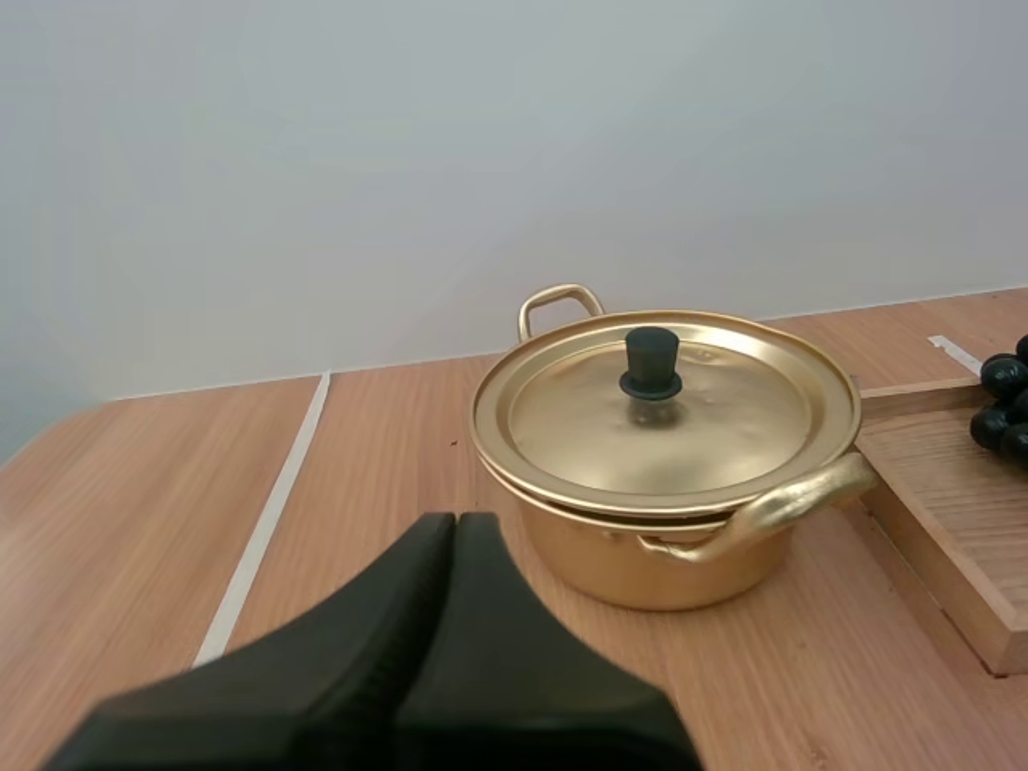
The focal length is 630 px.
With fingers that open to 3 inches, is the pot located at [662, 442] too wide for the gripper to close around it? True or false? true
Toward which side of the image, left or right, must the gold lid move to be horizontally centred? left
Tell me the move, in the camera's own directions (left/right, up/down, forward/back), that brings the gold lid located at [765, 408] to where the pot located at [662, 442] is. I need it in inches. left by 1.9 inches, down by 0.5 inches, back by 0.6 inches
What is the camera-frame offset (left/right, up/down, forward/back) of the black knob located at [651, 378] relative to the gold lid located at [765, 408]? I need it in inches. left by 1.9 inches, up by 0.5 inches, forward by 0.2 inches
